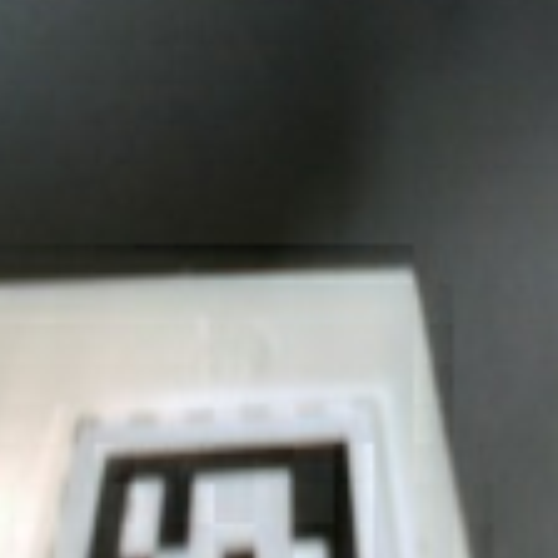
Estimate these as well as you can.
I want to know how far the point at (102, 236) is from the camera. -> Approx. 112mm
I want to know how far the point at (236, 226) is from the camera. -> Approx. 110mm
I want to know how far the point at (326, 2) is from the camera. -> Approx. 101mm
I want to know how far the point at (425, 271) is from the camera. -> Approx. 110mm
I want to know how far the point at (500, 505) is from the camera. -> Approx. 118mm
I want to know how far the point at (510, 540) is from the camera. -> Approx. 119mm
